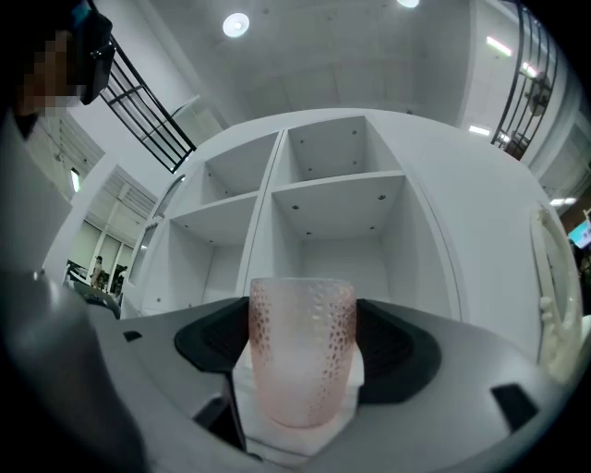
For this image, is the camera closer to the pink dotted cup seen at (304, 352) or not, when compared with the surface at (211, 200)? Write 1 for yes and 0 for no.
1
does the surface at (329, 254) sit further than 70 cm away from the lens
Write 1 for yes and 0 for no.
0
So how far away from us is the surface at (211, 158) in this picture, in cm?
52.3 cm.
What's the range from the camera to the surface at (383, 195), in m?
0.250 m.
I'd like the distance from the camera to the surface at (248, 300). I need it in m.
0.082 m.
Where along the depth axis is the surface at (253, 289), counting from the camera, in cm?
8.0 cm.
